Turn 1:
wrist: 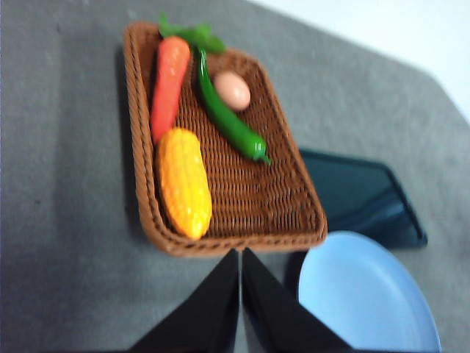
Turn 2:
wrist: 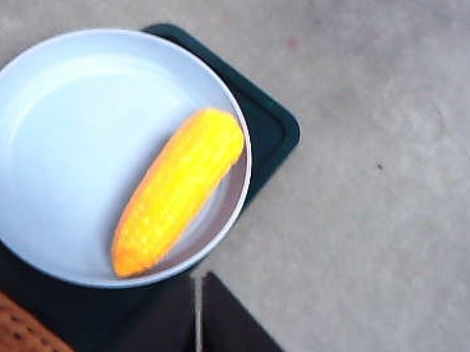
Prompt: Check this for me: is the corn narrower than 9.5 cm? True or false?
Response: true

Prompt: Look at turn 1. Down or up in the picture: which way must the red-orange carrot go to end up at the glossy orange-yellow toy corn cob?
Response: down

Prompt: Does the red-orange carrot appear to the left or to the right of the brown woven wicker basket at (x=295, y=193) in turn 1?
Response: left

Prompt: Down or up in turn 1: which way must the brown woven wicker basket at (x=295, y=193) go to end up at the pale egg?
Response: up

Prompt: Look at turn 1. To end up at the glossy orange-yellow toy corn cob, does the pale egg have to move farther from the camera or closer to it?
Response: closer

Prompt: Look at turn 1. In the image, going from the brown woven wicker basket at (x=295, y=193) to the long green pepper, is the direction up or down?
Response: up

